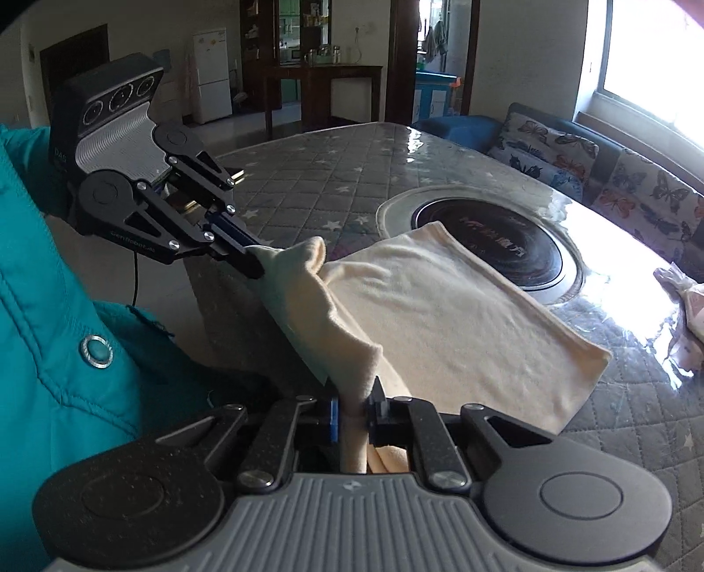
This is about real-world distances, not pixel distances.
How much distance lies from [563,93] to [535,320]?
6.682ft

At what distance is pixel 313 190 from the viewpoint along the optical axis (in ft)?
1.81

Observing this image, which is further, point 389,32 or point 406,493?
point 389,32

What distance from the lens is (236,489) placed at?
2.10 inches

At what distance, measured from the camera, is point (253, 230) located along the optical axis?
445 mm

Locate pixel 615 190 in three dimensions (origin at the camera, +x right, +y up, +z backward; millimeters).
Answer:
(1430, 616, -1262)

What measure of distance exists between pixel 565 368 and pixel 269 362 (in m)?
0.29

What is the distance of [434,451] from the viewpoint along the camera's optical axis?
0.219 ft

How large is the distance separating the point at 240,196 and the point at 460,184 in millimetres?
436

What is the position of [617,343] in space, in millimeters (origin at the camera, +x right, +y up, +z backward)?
(334, -50, -309)

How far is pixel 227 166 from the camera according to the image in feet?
2.15

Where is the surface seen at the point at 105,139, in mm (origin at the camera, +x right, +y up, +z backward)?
(-187, 126, -173)

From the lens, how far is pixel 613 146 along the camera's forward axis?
123.0cm

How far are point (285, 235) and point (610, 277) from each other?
52.3 centimetres

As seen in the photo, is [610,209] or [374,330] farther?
[610,209]

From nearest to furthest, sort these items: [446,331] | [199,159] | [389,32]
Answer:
[199,159]
[446,331]
[389,32]

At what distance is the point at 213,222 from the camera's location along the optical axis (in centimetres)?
24.6

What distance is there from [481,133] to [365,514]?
214.1cm

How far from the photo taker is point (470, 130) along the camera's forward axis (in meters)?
1.67

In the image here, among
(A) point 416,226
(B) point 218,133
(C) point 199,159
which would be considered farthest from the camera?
(B) point 218,133

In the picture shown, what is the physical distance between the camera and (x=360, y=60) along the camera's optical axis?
235.3 centimetres

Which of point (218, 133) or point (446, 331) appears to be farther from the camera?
point (218, 133)

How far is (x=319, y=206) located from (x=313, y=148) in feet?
1.15
